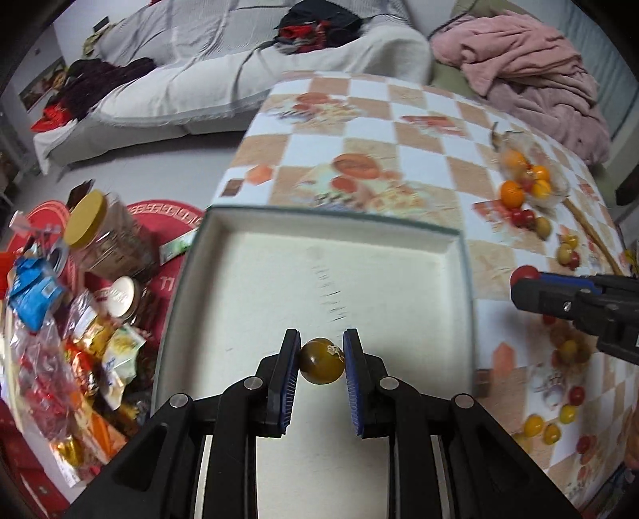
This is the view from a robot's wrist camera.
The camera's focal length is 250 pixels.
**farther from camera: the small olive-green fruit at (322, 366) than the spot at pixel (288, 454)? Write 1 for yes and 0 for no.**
0

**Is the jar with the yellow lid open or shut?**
Shut, with its lid on

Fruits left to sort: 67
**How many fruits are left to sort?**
67 fruits

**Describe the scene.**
A black two-jawed gripper holds a small olive-green fruit over a shallow, pale tray on a table with a checked cloth. Small red, orange and green fruits lie to the right near a tipped clear bowl, while jars and colourful packets sit on the left. A sofa with a light cover and some clothes is in the background.

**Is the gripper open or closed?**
The gripper is partly closed, with its two jaws around a small round fruit.

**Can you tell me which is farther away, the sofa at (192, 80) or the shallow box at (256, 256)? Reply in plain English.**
The sofa is further away.

